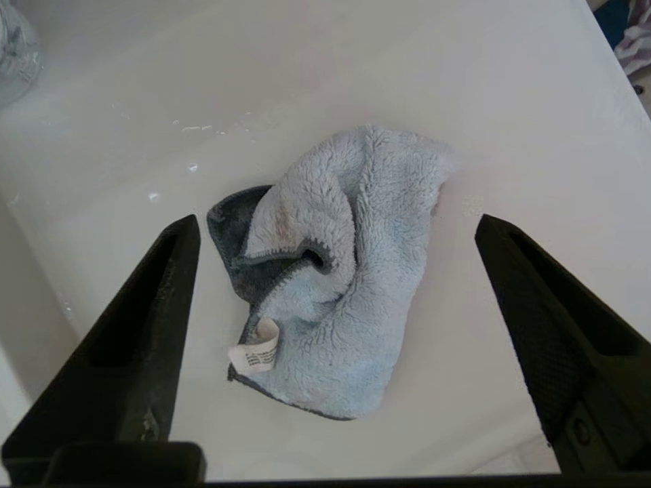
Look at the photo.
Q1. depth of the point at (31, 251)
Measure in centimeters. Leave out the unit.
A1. 27.0

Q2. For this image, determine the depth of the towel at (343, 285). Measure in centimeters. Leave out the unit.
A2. 20.4

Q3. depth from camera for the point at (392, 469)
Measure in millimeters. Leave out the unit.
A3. 272

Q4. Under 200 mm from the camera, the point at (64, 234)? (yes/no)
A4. no

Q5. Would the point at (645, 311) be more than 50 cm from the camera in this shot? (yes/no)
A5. no

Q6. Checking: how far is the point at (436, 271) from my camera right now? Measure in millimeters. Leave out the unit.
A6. 274

